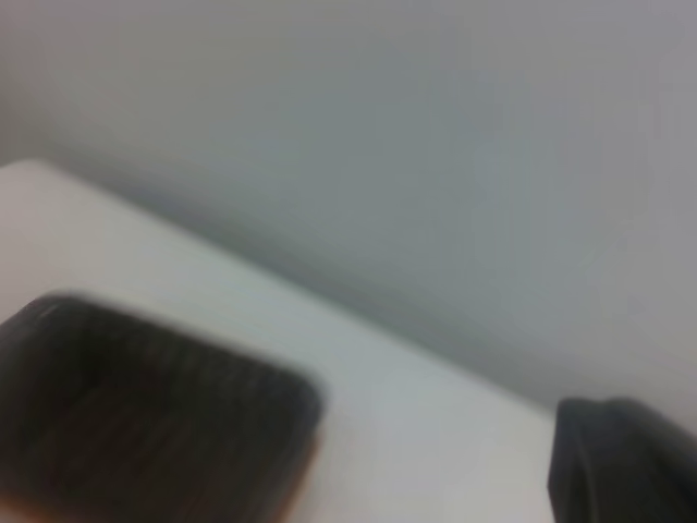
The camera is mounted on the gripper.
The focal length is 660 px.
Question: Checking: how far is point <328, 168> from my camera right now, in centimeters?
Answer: Approximately 86 cm.

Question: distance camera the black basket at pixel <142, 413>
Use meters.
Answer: Approximately 0.66 m.

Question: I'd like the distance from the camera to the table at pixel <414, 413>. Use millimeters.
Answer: Approximately 783 mm.

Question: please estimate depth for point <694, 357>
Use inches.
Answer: Approximately 30 in.

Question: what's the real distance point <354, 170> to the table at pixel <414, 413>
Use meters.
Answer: Approximately 0.31 m.

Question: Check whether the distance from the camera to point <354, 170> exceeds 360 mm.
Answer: Yes.

